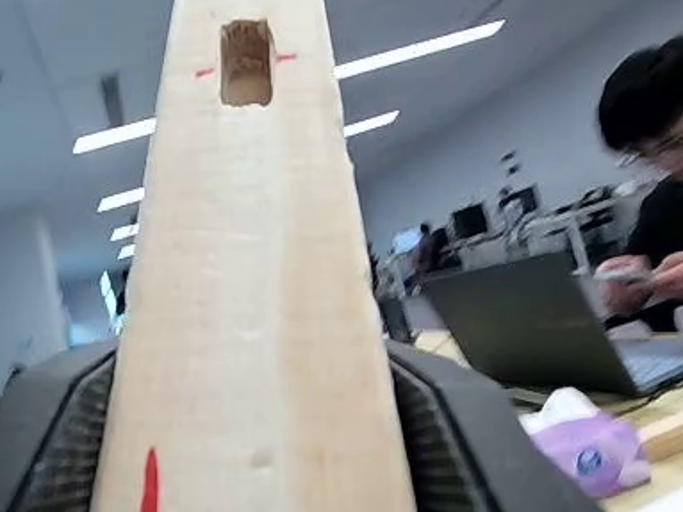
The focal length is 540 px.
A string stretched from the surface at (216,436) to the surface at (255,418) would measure 0.2 inches.
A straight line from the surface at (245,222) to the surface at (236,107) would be 1.0 inches long.
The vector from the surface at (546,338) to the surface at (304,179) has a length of 34.2 inches.
